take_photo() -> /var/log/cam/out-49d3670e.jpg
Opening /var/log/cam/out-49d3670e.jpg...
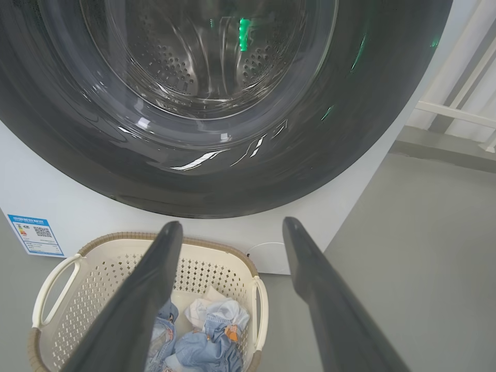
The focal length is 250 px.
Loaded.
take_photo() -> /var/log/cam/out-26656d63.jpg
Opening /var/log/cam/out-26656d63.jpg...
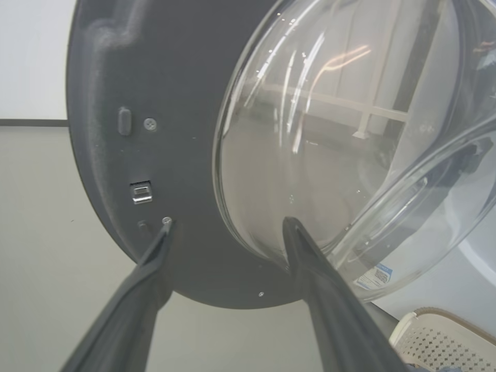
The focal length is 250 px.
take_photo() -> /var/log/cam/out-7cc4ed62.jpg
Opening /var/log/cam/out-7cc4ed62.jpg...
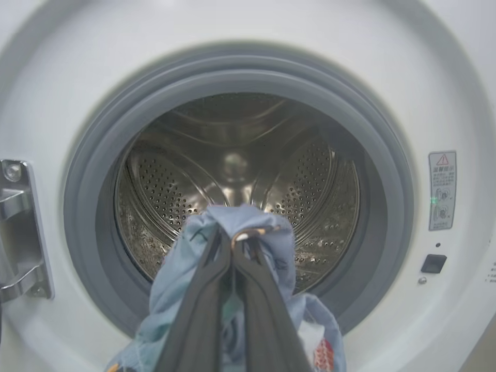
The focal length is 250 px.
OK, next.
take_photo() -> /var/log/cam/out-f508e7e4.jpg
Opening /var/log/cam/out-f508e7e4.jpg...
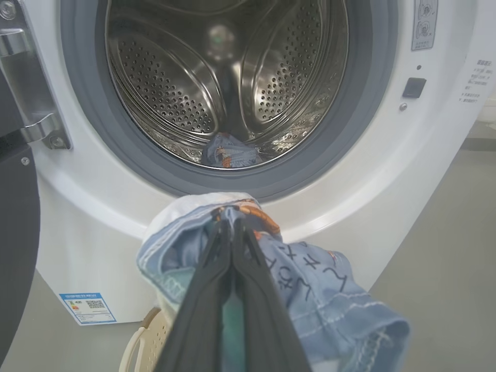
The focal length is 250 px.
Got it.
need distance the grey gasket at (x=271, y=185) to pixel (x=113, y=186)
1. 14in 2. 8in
2

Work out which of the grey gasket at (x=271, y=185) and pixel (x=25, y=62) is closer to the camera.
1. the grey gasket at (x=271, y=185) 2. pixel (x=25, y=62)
2

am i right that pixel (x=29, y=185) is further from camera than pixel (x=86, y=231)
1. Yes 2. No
2

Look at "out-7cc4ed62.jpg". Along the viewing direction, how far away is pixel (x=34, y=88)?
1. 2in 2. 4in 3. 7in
3

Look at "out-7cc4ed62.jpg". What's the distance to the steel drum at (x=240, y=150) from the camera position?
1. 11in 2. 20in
2

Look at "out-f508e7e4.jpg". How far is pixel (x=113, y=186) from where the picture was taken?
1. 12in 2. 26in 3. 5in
1

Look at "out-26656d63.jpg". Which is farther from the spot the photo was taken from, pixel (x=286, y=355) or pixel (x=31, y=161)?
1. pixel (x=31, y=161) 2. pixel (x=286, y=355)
1

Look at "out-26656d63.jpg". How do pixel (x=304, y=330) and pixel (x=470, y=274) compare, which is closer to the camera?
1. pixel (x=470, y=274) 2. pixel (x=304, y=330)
1

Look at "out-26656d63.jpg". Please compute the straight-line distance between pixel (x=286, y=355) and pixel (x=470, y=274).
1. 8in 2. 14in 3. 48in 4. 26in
2

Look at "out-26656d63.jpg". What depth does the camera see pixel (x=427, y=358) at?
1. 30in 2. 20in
2

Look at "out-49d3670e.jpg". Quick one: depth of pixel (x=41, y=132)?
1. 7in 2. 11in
2

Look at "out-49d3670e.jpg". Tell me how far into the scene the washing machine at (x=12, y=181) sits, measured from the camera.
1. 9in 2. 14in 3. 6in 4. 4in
2

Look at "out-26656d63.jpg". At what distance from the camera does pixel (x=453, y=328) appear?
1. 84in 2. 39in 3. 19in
3

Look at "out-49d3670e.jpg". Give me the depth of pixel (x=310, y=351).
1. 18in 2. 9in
1

